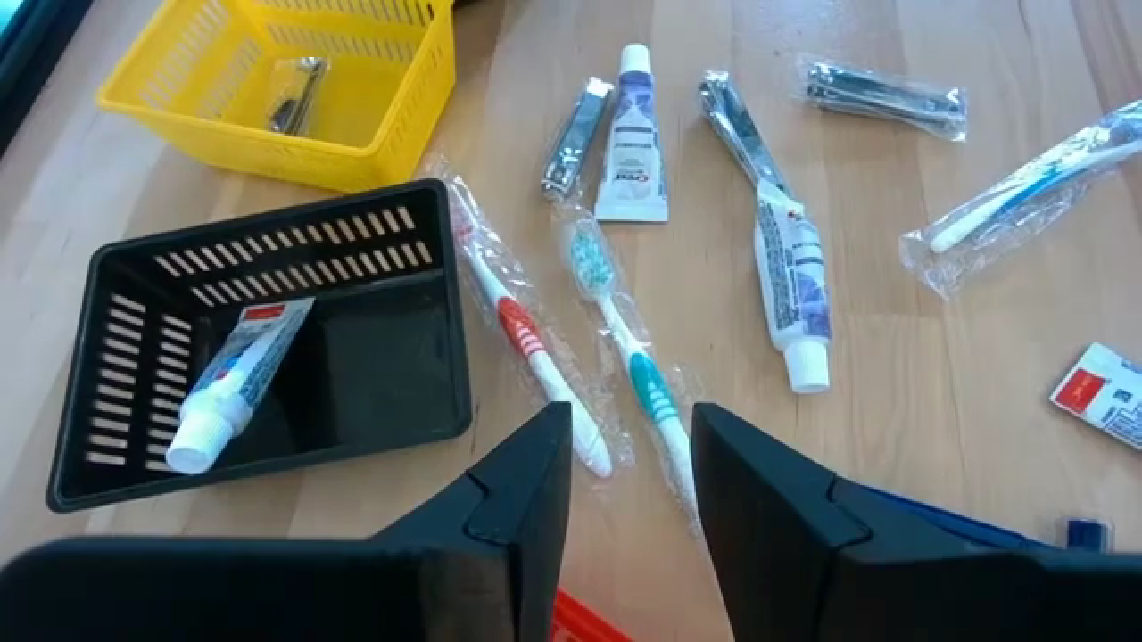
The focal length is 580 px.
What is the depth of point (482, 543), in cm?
5.7
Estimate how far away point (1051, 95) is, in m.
0.302
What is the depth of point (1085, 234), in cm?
27.0
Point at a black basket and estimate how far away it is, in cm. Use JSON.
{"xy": [266, 366], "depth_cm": 24.1}
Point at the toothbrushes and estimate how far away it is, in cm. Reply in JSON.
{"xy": [650, 386], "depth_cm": 24.9}
